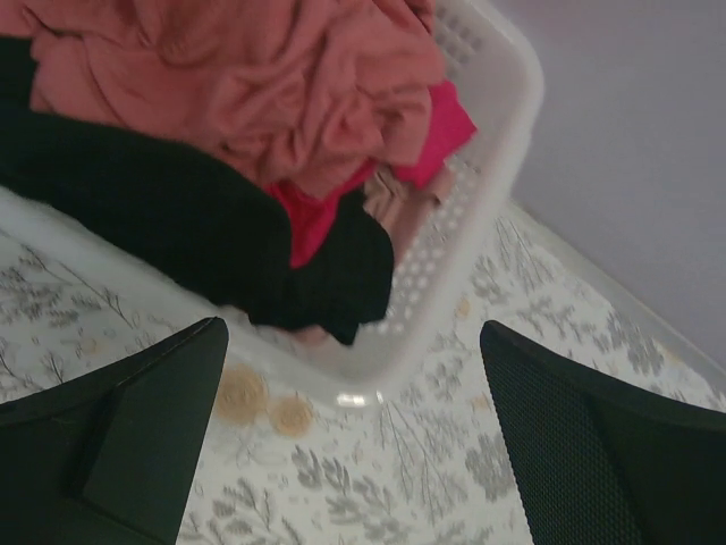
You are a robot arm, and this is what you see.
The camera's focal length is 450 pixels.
> Depth of the spot at (382, 187) from the viewer?
28.6 centimetres
> Of the two, the spot at (437, 470) and the spot at (551, 308), which one is farther back?
the spot at (551, 308)
> Given the spot at (591, 504) and the spot at (202, 338), return the one closer to the camera.
the spot at (591, 504)
> In this picture, how far from the camera is the spot at (529, 18)?
27.3 centimetres
> Range to the spot at (209, 187)?
18.3 centimetres
